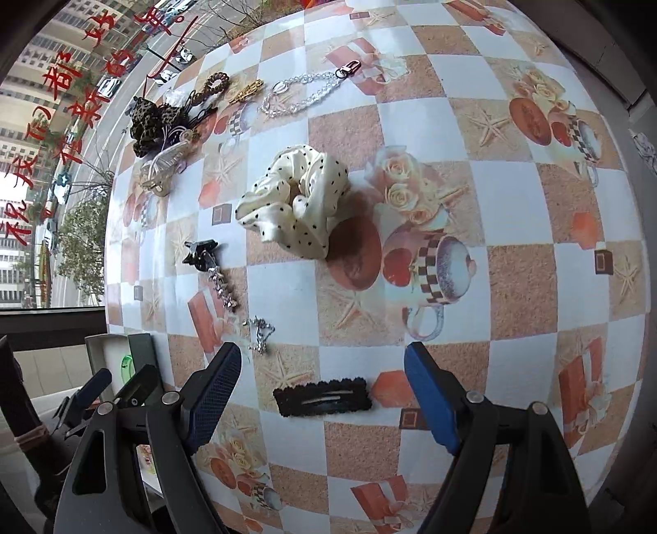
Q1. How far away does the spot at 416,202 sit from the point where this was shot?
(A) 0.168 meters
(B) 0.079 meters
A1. A

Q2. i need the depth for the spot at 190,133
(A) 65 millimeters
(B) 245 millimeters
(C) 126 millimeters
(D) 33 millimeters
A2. B

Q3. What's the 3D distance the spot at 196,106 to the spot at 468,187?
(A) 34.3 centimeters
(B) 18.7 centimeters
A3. A

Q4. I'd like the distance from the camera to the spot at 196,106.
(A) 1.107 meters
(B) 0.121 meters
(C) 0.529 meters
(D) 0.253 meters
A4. D

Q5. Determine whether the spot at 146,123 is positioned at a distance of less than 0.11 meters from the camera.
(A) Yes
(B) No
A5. B

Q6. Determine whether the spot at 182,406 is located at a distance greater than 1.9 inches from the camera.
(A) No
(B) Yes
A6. B

